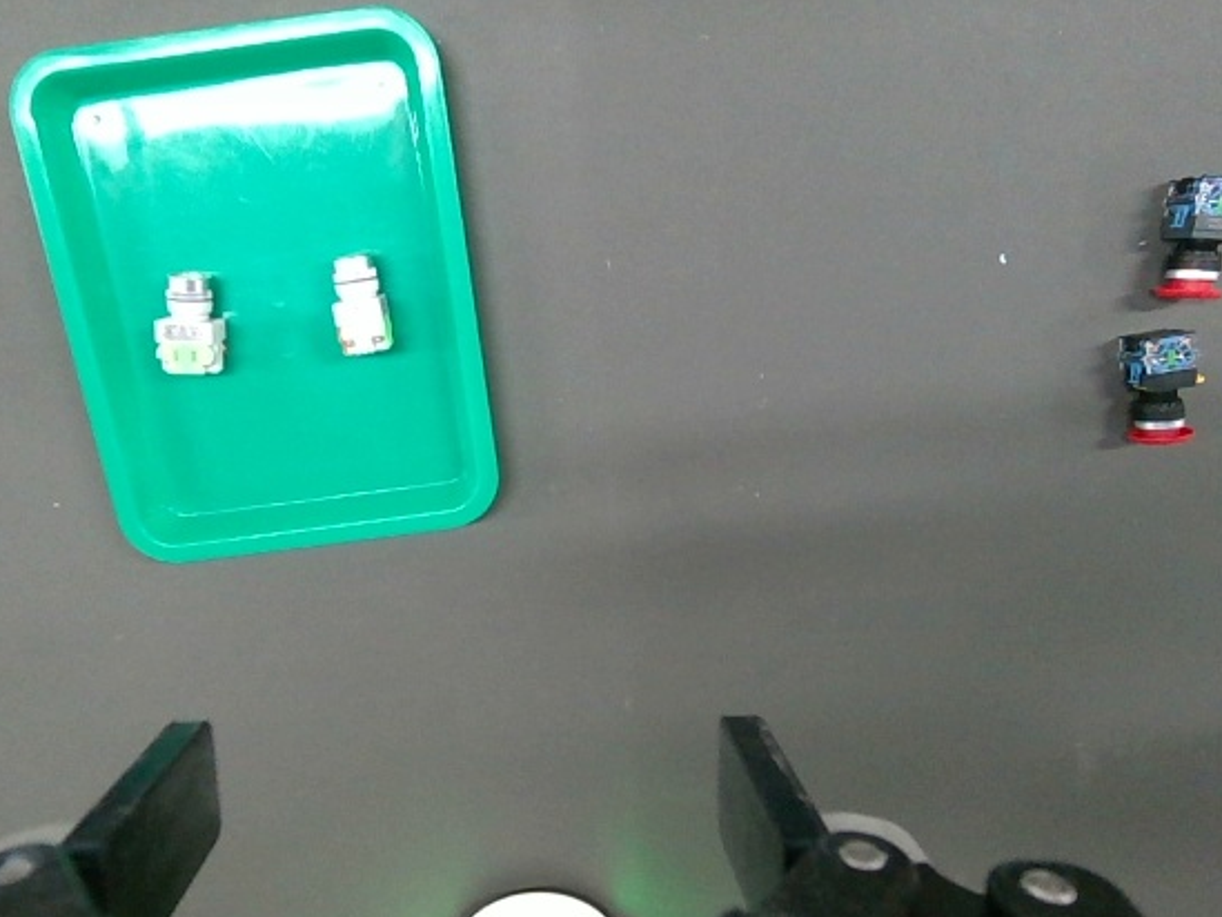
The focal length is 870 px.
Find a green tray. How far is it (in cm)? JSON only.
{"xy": [259, 152], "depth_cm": 55.4}
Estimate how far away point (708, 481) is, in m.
0.616
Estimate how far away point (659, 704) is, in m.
0.663
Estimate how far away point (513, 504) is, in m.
0.618
